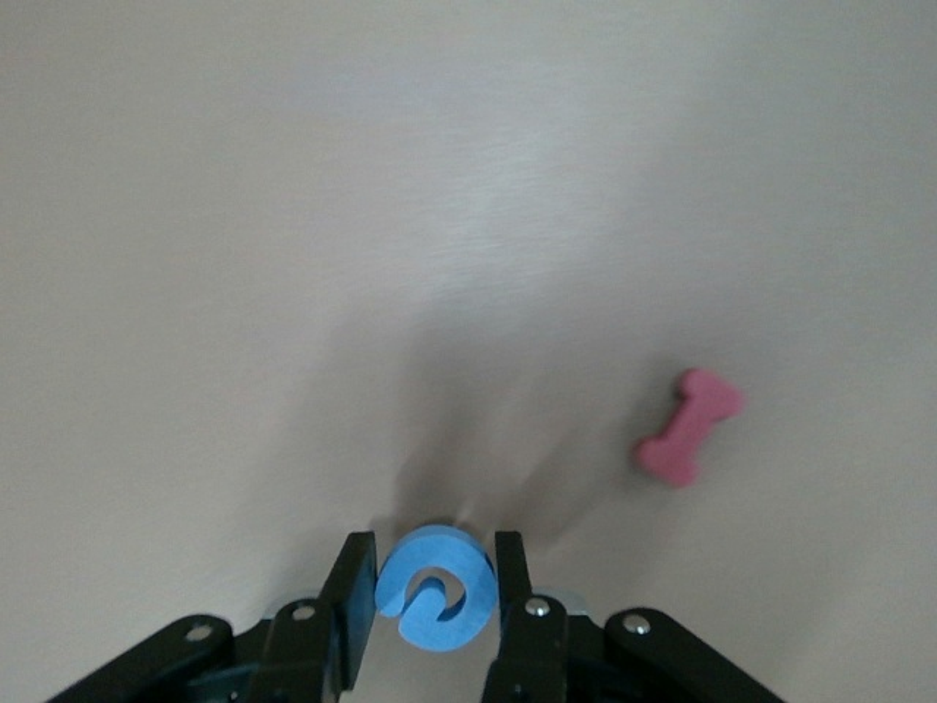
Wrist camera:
Prompt: width of the curled blue letter at (435, 586)? Tell me briefly.
Response: I'd say 0.031m.

Prompt: How far is the curled blue letter at (435, 586) to the red letter at (687, 426)? Tell me briefly.
Response: About 0.080m.

